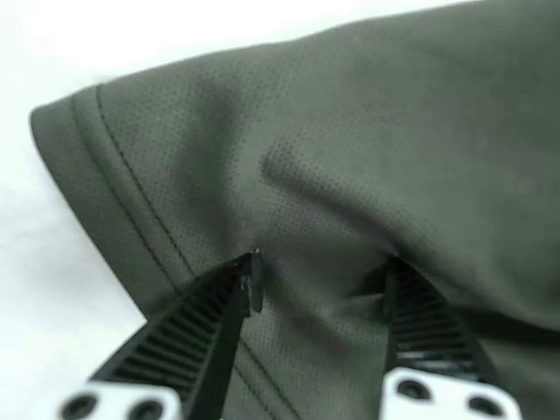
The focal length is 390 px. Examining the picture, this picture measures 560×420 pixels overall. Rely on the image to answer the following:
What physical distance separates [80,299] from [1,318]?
0.099ft

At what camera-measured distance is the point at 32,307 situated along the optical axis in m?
0.13

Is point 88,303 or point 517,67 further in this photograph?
point 88,303

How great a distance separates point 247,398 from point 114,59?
0.12 m

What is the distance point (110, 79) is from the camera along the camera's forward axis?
10.9 centimetres

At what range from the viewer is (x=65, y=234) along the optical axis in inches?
4.90

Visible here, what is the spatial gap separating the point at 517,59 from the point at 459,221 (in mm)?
46

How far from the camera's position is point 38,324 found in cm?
13.6

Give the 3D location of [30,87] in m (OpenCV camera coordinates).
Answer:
(-0.069, -0.035, 0.110)

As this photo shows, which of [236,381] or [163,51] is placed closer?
[163,51]

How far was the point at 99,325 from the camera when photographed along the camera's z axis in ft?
0.45

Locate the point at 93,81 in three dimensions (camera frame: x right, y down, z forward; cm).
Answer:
(-5.2, -3.6, 11.0)

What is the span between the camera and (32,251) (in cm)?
12.7

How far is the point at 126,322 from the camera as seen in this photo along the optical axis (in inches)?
5.32

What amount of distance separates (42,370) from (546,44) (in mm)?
191

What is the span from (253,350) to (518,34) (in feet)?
0.40

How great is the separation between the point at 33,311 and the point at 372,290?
0.373ft

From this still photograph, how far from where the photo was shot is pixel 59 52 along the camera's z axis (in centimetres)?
10.7

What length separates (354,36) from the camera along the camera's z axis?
0.332 feet

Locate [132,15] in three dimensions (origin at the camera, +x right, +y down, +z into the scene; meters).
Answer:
(-0.039, -0.051, 0.104)
